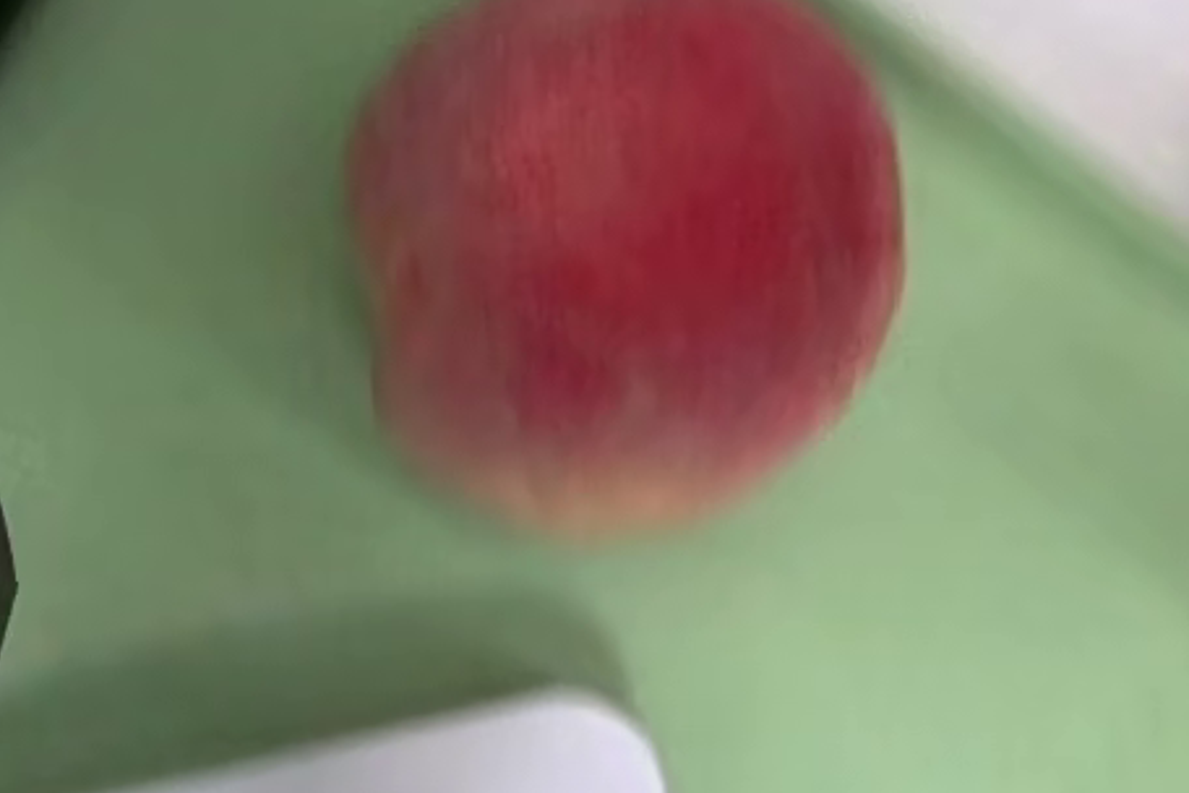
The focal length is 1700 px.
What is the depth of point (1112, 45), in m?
0.254
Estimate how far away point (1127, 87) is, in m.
0.254
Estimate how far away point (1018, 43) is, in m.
0.252
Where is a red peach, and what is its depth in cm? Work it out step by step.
Pixel: (624, 149)
Edge pixels: (367, 269), (897, 201)
Size in the image = sqrt((897 - 367)^2 + (269 - 201)^2) = 534 px
True size: about 6.1 cm
Depth = focal length * true size / size in the image = 1700 * 6.1 / 534 = 19.4 cm
